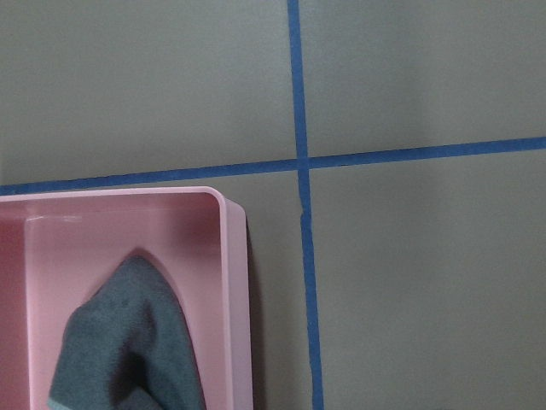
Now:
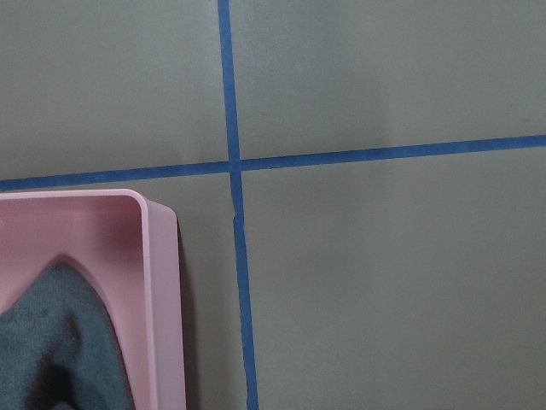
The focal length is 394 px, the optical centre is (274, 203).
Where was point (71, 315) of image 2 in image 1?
[148, 306]
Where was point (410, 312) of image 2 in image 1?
[486, 316]
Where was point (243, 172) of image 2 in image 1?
[311, 170]
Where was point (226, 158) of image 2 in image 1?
[294, 156]
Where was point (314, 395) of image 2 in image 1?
[381, 396]
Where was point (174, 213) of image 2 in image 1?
[243, 210]
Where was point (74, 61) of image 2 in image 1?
[150, 65]
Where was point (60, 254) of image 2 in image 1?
[136, 247]
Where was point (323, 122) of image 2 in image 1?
[394, 119]
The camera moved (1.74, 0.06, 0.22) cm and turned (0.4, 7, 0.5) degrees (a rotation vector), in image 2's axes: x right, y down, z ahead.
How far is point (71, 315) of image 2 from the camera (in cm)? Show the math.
In image 1: (148, 306)
Lens distortion: small
Corrected for the turn = (148, 306) rotated by (-0.4, -7, -0.5) degrees = (93, 315)
Shift in x = 93 − 71 = 22 px
Pixels from centre = 93 − 274 = -181 px
Depth = (focal length × move right − pixels from centre × move ahead) ÷ shift = (394 × 1.74 − (-181) × 0.22) ÷ 22 = (685.56 − (-39.82)) ÷ 22 = 725.38 ÷ 22 = 33.0 cm
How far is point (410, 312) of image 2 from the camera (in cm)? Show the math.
In image 1: (486, 316)
Lens distortion: small
Corrected for the turn = (486, 316) rotated by (-0.4, -7, -0.5) degrees = (429, 311)
Shift in x = 429 − 410 = 19 px
Pixels from centre = 429 − 274 = 155 px
Depth = (focal length × move right − pixels from centre × move ahead) ÷ shift = (394 × 1.74 − 155 × 0.22) ÷ 19 = (685.56 − 34.1) ÷ 19 = 651.46 ÷ 19 = 34.3 cm
